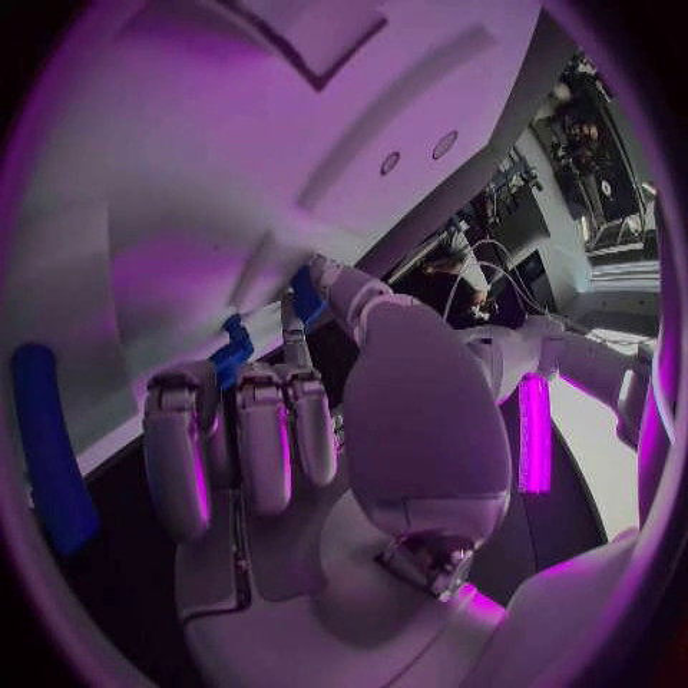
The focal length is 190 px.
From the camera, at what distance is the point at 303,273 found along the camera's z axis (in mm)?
124

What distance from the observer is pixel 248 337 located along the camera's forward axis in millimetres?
131

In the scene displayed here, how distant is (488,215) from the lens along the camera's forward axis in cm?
53.4

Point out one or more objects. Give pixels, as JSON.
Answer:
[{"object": "long blue bar", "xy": [52, 449]}]

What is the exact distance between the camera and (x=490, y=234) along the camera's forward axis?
1.890 feet

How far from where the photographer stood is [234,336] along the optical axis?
4.80 inches
